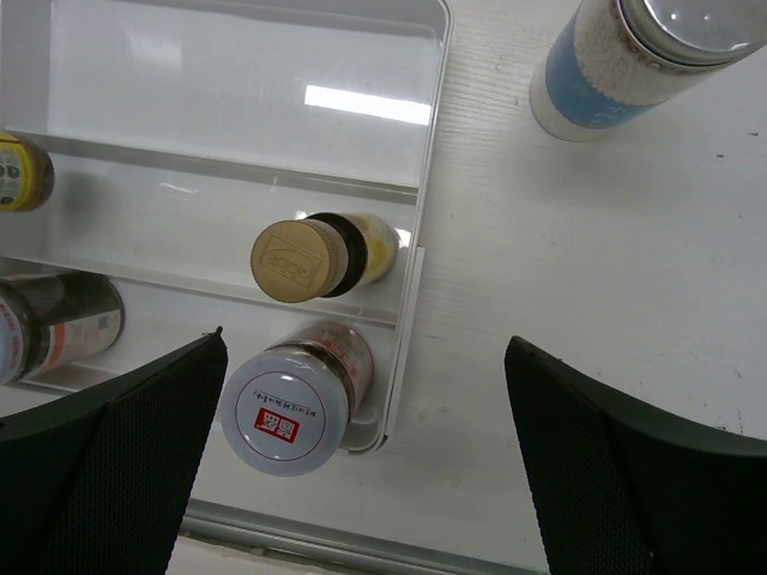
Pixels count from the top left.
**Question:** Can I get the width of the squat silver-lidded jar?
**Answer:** About 5.8cm.

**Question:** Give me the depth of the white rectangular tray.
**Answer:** About 30.5cm.

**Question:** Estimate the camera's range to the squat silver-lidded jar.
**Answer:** About 22.3cm.

